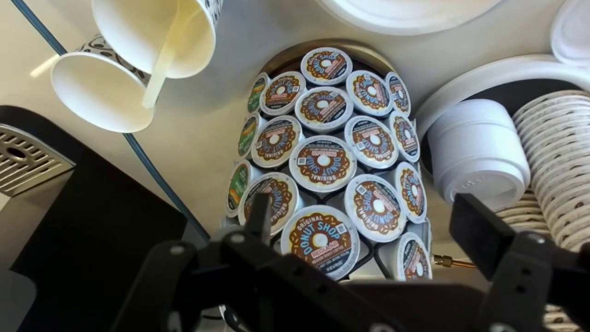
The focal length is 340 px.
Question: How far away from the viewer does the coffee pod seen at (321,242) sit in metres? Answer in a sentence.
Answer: The coffee pod seen at (321,242) has a depth from the camera of 0.219 m.

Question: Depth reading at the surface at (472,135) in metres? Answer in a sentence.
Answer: In camera coordinates, the surface at (472,135) has a depth of 0.361 m.

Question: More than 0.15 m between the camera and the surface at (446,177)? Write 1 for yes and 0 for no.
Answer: 1

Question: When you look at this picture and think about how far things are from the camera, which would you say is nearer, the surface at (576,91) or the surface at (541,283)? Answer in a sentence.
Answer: For the surface at (576,91) versus the surface at (541,283), closer to the camera is the surface at (541,283).

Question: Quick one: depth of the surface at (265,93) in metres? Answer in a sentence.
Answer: The camera is separated from the surface at (265,93) by 0.335 m.

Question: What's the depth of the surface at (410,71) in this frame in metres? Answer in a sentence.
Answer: Relative to the camera, the surface at (410,71) sits at a depth of 0.387 m.

